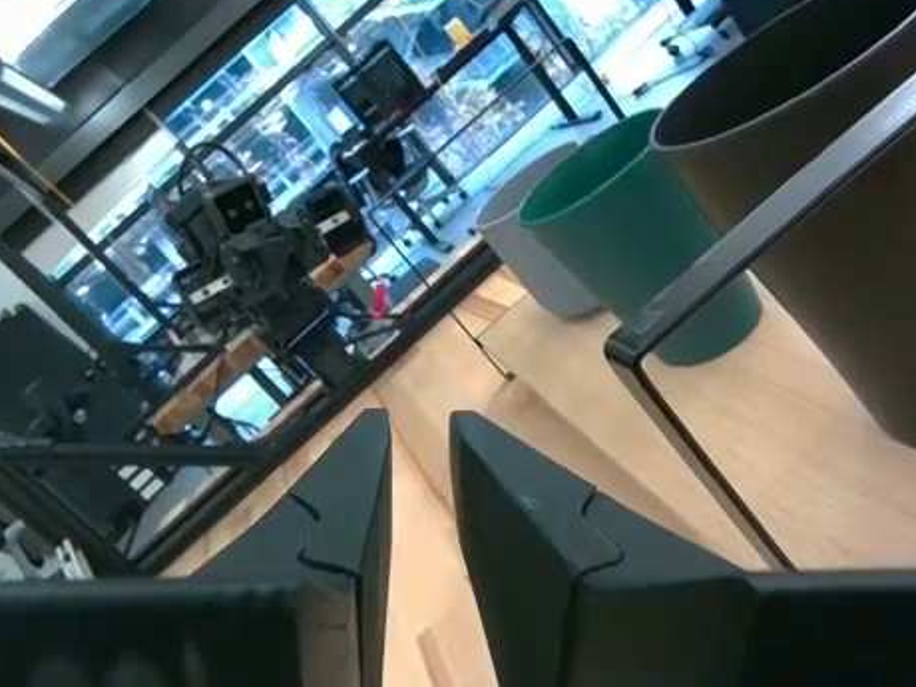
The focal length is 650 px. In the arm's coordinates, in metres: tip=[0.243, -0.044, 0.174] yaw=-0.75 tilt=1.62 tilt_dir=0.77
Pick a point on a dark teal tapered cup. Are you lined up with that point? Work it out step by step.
Dark teal tapered cup: pixel (612, 216)
Where the gripper would land if it went straight down: below the image
Error right in the image ≈ 0.079 m
Error up in the image ≈ 0.175 m
Image right, in the arm's axes = (cos(yaw), sin(yaw)) = (cos(-0.75), sin(-0.75)) = (0.732, -0.682)
Image up, in the arm's axes = (-sin(yaw), cos(yaw)) = (0.682, 0.732)
Move = error right * image right + error up * image up = 0.079 * (0.732, -0.682) + 0.175 * (0.682, 0.732) = (0.177, 0.074) m
New position = tip + move = (0.243, -0.044) + (0.177, 0.074) = (0.420, 0.030) m
Length of the move = sqrt(0.177^2 + 0.074^2) = 0.192 m
Lined up (within 0.02 m)? 0.192 >= 0.02, so no
